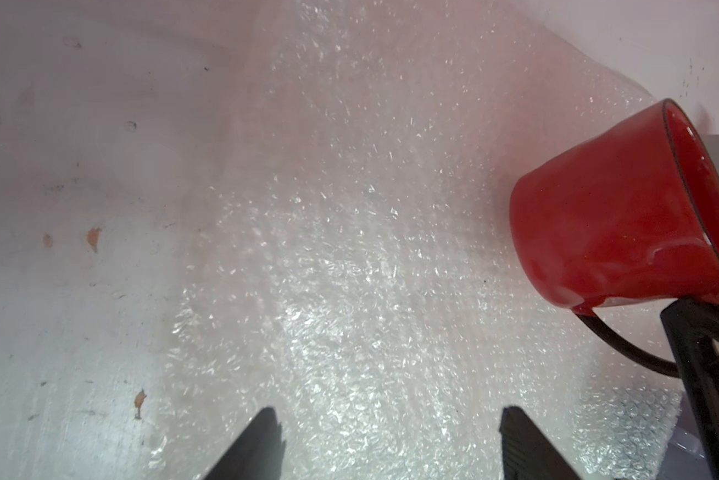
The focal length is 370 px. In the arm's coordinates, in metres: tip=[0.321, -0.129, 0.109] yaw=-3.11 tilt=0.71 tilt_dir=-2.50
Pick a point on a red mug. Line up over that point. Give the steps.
Red mug: at (619, 214)
Spot straight below the gripper: (272, 324)
Error right in the picture ≈ 0.134 m
Error up in the picture ≈ 0.046 m
Picture right, in the arm's axes = (cos(yaw), sin(yaw)) = (cos(-3.11), sin(-3.11)) = (-1.000, -0.032)
Picture up, in the arm's axes = (-sin(yaw), cos(yaw)) = (0.032, -1.000)
Move = error right * picture right + error up * picture up = 0.134 * (-1.000, -0.032) + 0.046 * (0.032, -1.000) = (-0.133, -0.050) m
Goal = tip + move = (0.321, -0.129) + (-0.133, -0.050) = (0.188, -0.179) m
Distance to move = sqrt((-0.133)^2 + (-0.050)^2) = 0.142 m
Already lined up (within 0.02 m)? 0.142 >= 0.02, so no
